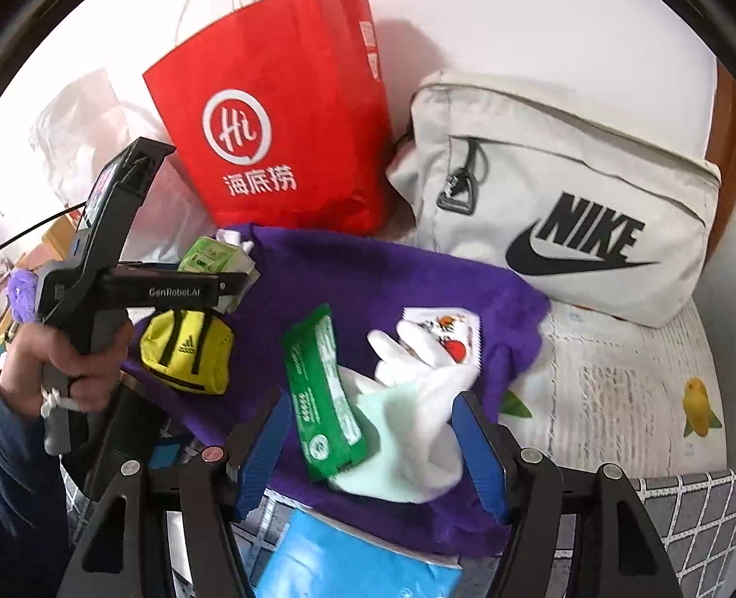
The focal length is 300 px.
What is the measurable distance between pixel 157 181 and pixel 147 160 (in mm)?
231

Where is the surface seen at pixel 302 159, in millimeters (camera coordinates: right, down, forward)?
(-60, -129, 249)

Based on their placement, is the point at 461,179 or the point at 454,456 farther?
the point at 461,179

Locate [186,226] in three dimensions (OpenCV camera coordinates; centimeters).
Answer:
(-24.8, -10.3, 35.0)

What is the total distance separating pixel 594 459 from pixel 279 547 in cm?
21.0

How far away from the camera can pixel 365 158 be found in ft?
0.841

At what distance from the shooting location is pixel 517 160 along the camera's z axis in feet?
0.616

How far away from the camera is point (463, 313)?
230 mm

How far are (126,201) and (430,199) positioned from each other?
0.229 meters

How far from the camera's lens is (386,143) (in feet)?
0.957

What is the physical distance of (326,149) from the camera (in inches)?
9.37

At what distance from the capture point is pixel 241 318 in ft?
0.896

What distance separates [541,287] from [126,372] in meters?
0.365

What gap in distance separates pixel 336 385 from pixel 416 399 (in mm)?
58

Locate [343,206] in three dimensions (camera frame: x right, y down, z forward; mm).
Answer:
(-24, -90, 283)

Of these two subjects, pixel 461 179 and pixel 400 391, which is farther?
pixel 461 179

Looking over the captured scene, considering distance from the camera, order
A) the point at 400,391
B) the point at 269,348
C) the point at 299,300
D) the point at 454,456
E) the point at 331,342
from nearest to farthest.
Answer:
1. the point at 454,456
2. the point at 400,391
3. the point at 331,342
4. the point at 269,348
5. the point at 299,300

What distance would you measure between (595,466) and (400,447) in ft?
0.493

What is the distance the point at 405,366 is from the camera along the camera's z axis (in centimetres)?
18.3

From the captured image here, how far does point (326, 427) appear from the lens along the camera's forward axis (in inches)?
7.03

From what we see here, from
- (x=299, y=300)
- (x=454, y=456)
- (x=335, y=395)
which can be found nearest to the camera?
(x=454, y=456)

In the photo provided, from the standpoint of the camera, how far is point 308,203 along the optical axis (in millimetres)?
289

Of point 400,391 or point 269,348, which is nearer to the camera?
point 400,391
